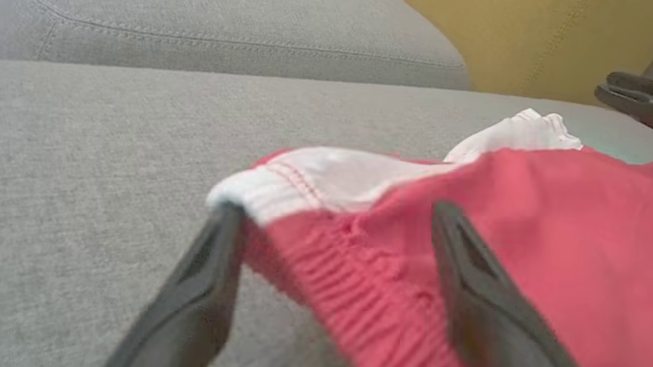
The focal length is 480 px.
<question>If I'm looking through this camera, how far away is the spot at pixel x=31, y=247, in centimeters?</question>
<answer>13.7 cm</answer>
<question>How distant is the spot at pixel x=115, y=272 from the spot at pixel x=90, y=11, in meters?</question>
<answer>0.317 m</answer>
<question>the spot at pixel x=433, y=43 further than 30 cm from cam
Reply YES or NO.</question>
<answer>YES</answer>
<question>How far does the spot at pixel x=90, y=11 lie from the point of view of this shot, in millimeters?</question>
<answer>380 mm</answer>
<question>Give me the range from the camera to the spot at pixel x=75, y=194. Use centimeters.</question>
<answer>16.0 cm</answer>
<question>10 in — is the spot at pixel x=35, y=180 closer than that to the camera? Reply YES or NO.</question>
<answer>YES</answer>
